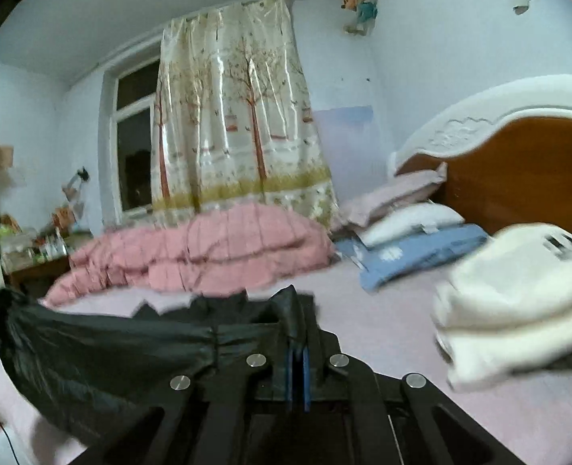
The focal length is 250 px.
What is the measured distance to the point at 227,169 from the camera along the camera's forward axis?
1.390 m

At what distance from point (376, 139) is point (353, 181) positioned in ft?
1.080

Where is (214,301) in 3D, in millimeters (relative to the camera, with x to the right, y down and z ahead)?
(-193, 183, 627)

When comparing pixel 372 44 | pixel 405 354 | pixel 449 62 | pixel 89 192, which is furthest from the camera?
pixel 89 192

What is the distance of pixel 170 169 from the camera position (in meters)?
1.428

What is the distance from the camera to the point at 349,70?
141.5 centimetres

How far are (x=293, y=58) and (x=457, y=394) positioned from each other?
1.829 metres

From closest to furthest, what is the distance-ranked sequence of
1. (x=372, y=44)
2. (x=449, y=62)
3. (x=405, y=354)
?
(x=405, y=354)
(x=449, y=62)
(x=372, y=44)

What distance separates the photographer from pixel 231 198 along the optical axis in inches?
55.93

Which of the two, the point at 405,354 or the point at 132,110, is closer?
the point at 405,354

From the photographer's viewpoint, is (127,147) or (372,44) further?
(127,147)

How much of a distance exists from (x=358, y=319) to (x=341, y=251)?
0.591m

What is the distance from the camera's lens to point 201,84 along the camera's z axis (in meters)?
1.479

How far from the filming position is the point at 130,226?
1.658 metres

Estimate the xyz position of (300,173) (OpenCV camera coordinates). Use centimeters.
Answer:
(8.1, -34.8, 142.8)

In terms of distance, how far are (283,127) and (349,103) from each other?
1.585 ft

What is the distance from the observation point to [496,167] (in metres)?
0.503

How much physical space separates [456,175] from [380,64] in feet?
3.652

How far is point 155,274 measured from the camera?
89.3 centimetres

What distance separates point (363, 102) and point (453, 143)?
908 millimetres

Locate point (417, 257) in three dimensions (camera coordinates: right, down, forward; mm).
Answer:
(350, 62, 588)

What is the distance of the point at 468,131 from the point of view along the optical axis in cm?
61.2

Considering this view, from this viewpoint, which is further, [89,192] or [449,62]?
[89,192]
